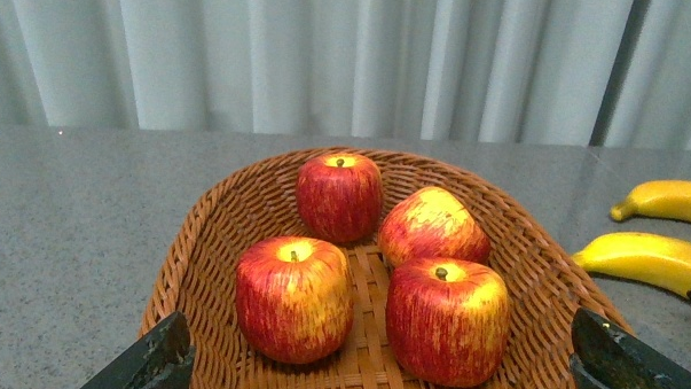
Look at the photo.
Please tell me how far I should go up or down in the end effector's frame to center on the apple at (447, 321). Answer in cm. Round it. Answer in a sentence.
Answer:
Move the gripper 9 centimetres down.
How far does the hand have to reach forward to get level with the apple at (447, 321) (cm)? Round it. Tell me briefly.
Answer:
9 centimetres more.
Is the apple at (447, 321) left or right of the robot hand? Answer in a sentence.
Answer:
I'm going with right.
